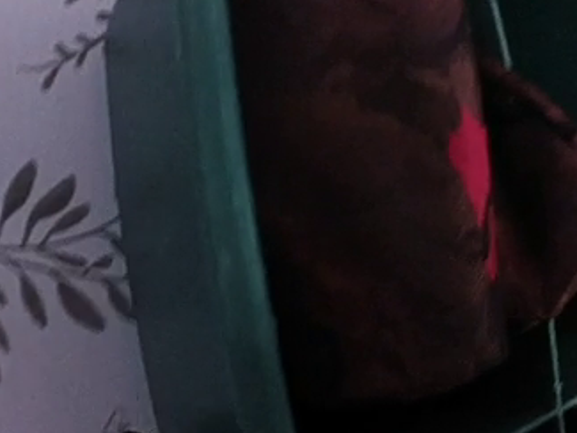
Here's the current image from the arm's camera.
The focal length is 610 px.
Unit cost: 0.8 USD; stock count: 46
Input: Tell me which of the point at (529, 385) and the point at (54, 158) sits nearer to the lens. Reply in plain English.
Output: Going with the point at (529, 385).
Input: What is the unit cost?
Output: 0.8 USD
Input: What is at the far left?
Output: It is a pale surface printed with dark leafy sprigs.
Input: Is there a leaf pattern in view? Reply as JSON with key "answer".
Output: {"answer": "yes"}
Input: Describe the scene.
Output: A dark green container with a raised rim holds a dark brown, cloth-like item with a bright pinkish-red patch. Thin pale green lines show on the container's inside. To the left is a pale surface printed with dark leafy sprigs, and the lighting is dim.
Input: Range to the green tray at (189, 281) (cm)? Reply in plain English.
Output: 8.7 centimetres from the camera.
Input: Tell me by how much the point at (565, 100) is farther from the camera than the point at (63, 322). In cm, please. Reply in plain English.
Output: Approximately 2.1 centimetres.
